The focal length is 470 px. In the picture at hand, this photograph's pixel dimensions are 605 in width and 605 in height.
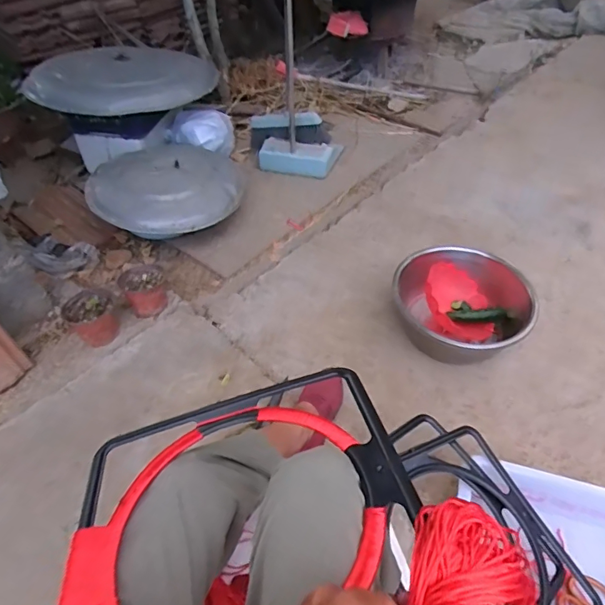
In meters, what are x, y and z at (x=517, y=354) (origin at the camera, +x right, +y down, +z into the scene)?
(0.502, 0.122, 1.100)

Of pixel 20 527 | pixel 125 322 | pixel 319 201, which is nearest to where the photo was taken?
pixel 20 527

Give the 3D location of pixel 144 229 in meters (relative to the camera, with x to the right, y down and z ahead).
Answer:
(-0.437, -0.201, 1.298)

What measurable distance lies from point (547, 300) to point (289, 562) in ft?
3.733

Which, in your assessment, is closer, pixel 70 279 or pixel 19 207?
pixel 70 279

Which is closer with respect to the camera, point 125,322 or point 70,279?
point 125,322

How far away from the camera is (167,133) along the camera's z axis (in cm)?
165.6

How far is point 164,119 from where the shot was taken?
5.277 ft

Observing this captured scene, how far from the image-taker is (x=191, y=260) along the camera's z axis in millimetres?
1363

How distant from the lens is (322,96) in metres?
2.020

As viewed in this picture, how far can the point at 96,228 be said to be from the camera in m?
1.473

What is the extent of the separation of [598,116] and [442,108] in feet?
1.936

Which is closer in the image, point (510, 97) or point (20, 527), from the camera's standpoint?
point (20, 527)

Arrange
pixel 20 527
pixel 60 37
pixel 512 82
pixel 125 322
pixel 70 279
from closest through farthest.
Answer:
1. pixel 20 527
2. pixel 125 322
3. pixel 70 279
4. pixel 60 37
5. pixel 512 82

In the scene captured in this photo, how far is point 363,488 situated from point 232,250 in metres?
1.036

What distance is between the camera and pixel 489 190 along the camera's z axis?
4.966 ft

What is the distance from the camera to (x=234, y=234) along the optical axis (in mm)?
1440

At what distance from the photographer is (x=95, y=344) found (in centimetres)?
112.2

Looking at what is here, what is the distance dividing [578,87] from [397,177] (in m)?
1.093

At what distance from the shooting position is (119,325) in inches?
45.80

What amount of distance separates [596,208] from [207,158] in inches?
47.06

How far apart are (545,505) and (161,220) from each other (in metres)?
1.094

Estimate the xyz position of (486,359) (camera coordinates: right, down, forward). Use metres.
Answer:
(0.424, 0.132, 1.084)
